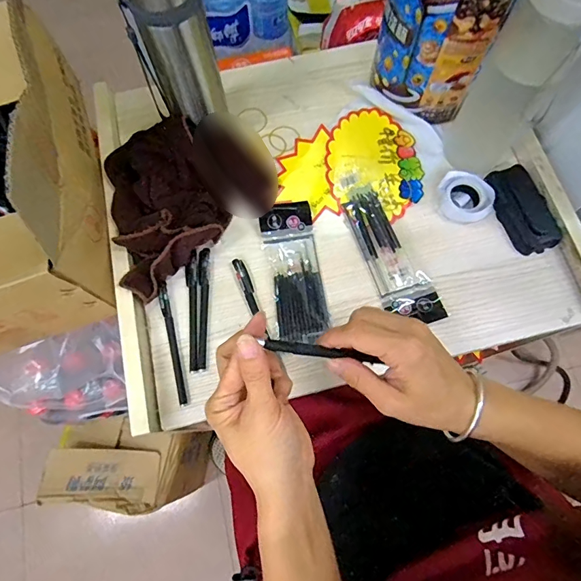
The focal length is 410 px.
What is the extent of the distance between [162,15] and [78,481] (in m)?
0.729

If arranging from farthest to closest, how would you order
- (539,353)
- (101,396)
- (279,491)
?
(539,353)
(101,396)
(279,491)

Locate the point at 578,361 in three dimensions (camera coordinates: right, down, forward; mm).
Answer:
(757, 187, 1086)

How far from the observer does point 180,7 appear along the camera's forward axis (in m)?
0.363

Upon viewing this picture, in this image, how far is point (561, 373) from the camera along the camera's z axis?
1.076 meters

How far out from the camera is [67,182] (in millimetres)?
406

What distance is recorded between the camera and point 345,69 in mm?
570

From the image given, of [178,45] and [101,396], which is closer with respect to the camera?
[178,45]

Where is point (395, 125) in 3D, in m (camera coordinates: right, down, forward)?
(0.134, -0.211, 0.528)

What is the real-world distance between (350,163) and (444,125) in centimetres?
13.4

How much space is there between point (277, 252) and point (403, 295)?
15.4 cm

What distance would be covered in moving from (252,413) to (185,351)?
19.4cm

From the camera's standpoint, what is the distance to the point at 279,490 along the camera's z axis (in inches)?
11.03

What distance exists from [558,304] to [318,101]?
38.7cm

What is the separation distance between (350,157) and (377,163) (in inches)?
1.37

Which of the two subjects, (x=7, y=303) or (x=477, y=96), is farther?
(x=477, y=96)

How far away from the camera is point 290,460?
0.951 feet

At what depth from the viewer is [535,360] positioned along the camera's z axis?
3.531 feet

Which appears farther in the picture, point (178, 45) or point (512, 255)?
point (512, 255)

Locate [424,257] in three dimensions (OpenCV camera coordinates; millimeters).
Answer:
(158, -39, 485)

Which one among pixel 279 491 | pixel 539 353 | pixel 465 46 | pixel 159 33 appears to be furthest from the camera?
pixel 539 353

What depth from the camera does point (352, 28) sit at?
0.715 meters

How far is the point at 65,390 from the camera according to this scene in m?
0.641
